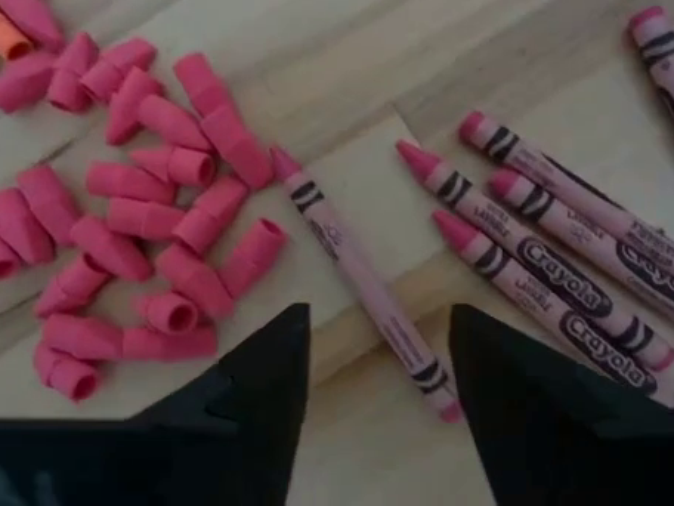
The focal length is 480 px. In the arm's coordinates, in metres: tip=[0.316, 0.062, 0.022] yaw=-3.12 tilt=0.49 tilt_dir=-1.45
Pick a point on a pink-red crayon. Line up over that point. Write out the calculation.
Pink-red crayon: at (427, 372)
Spot straight below the gripper: (381, 324)
Error right in the picture ≈ 0.013 m
Error up in the picture ≈ -0.012 m
Picture right, in the arm's axes = (cos(yaw), sin(yaw)) = (cos(-3.12), sin(-3.12)) = (-1.000, -0.022)
Picture up, in the arm's axes = (-sin(yaw), cos(yaw)) = (0.022, -1.000)
Move = error right × picture right + error up × picture up = 0.013 × (-1.000, -0.022) + (-0.012) × (0.022, -1.000) = (-0.013, 0.012) m
Target = tip + move = (0.316, 0.062) + (-0.013, 0.012) = (0.303, 0.074) m
Length of the move = √((-0.013)² + 0.012²) = 0.018 m
Lined up already (within 0.02 m)? 0.018 < 0.02, so yes
